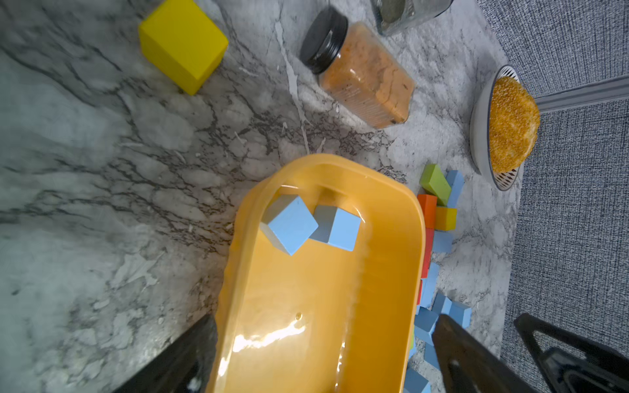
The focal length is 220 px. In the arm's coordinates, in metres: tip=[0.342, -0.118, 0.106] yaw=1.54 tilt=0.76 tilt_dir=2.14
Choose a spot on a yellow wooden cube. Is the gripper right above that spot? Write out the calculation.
Yellow wooden cube: at (444, 213)
Going straight down, the gripper lands at: (249, 266)
Offset right in the image ≈ 0.257 m
Offset up in the image ≈ 0.018 m
Image right, in the arm's axes = (cos(yaw), sin(yaw)) = (cos(1.54), sin(1.54)) = (0.031, 1.000)
Image up, in the arm's axes = (-sin(yaw), cos(yaw)) = (-1.000, 0.031)
Move = offset right × image right + offset up × image up = 0.257 × (0.031, 1.000) + 0.018 × (-1.000, 0.031) = (-0.010, 0.258) m
Goal = tip + move = (0.342, -0.118) + (-0.010, 0.258) = (0.332, 0.140) m
Distance to move = √((-0.010)² + 0.258²) = 0.258 m
Lined up (within 0.02 m)? 0.258 ≥ 0.02, so no
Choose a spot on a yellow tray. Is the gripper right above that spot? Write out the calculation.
Yellow tray: at (315, 314)
Going straight down, the gripper lands at: (249, 266)
Offset right in the image ≈ 0.060 m
Offset up in the image ≈ -0.056 m
Image right, in the arm's axes = (cos(yaw), sin(yaw)) = (cos(1.54), sin(1.54)) = (0.031, 1.000)
Image up, in the arm's axes = (-sin(yaw), cos(yaw)) = (-1.000, 0.031)
Move = offset right × image right + offset up × image up = 0.060 × (0.031, 1.000) + (-0.056) × (-1.000, 0.031) = (0.058, 0.058) m
Goal = tip + move = (0.342, -0.118) + (0.058, 0.058) = (0.400, -0.060) m
Distance to move = √(0.058² + 0.058²) = 0.082 m
Lined up (within 0.02 m)? 0.082 ≥ 0.02, so no
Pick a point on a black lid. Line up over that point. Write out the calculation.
Black lid: at (326, 33)
Going straight down, the gripper lands at: (249, 266)
Offset right in the image ≈ 0.044 m
Offset up in the image ≈ 0.153 m
Image right, in the arm's axes = (cos(yaw), sin(yaw)) = (cos(1.54), sin(1.54)) = (0.031, 1.000)
Image up, in the arm's axes = (-sin(yaw), cos(yaw)) = (-1.000, 0.031)
Move = offset right × image right + offset up × image up = 0.044 × (0.031, 1.000) + 0.153 × (-1.000, 0.031) = (-0.152, 0.049) m
Goal = tip + move = (0.342, -0.118) + (-0.152, 0.049) = (0.190, -0.069) m
Distance to move = √((-0.152)² + 0.049²) = 0.160 m
Lined up already (within 0.02 m)? 0.160 ≥ 0.02, so no
